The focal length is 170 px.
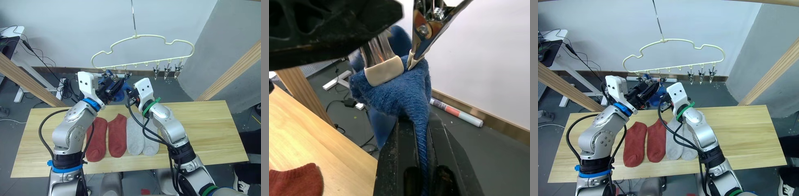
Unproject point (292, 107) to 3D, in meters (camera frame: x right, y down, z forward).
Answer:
(-0.234, 0.020, 0.359)

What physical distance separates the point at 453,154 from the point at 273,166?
1.007 ft

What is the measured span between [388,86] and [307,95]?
0.399m

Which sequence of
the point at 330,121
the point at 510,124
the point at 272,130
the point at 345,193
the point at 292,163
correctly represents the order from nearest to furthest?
1. the point at 345,193
2. the point at 292,163
3. the point at 272,130
4. the point at 330,121
5. the point at 510,124

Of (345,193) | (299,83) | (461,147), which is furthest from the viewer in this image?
(299,83)

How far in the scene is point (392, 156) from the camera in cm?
6.1

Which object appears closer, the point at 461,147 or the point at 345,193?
the point at 461,147

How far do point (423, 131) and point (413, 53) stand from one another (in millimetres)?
46

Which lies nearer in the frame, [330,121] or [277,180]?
[277,180]

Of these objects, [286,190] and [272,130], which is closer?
[286,190]

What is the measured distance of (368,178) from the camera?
0.228 metres

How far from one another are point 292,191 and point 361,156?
99 mm

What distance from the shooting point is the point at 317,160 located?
256mm

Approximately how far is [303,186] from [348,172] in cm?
6.1

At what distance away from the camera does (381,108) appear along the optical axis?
0.091 meters

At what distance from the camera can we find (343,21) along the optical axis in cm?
6.0

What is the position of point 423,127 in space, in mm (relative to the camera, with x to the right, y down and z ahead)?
(10, 13, 72)

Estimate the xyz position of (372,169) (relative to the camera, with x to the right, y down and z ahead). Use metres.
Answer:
(-0.040, 0.103, 0.237)

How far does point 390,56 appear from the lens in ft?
0.311

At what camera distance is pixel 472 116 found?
3.295 feet

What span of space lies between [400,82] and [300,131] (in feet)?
0.955

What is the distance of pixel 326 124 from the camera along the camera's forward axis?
0.310 m

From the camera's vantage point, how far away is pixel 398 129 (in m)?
0.072
